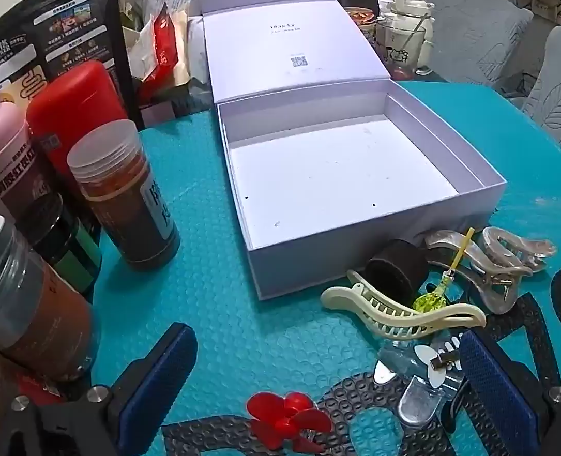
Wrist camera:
The open white box at x=357, y=173 or the teal counter at x=223, y=308: which one is nearer the camera? Tell me briefly.
The teal counter sits closer.
How far does the surface at x=500, y=234 lie from the point of view of this shot? Tell me briefly.
About 0.208 m from the camera.
Find which of the red flower clip at x=287, y=419 and the surface at x=461, y=71 lies farther from the camera. Tell me briefly.
I'd go with the surface at x=461, y=71.
Checking: how far is the surface at x=195, y=316 from my camera right now? Tell me briefly.
About 0.230 m.
Quick one: depth of the surface at x=380, y=81? Tell me briefly.
Roughly 0.358 m.
between the surface at x=470, y=455 and the surface at x=514, y=264 which is further from camera
Tell me briefly.
I'd go with the surface at x=514, y=264.
Does the gap between the lens and the surface at x=148, y=315 exceed 0.15 m?
yes
